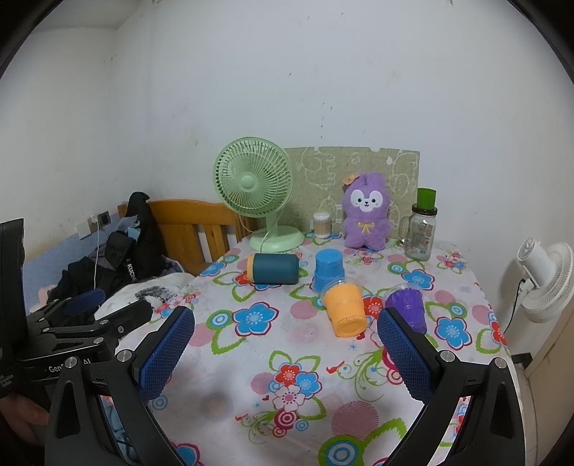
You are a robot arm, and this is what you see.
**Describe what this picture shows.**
A gripper's dark fingers reach toward a table with a flowered cloth, on which stand several cups, a green fan, a purple plush toy and a jar, with a plain pale wall behind.

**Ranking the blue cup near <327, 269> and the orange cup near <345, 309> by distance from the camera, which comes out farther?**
The blue cup.

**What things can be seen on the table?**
Four cups, a green fan, a purple plush toy, a clear jar with a green lid, and a small white container

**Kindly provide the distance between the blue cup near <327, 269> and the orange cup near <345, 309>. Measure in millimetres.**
106 mm.

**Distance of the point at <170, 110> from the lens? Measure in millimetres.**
734 mm.

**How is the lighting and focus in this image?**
Bright, even lighting and mostly sharp focus

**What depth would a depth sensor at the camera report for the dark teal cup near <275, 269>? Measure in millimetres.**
474 mm.

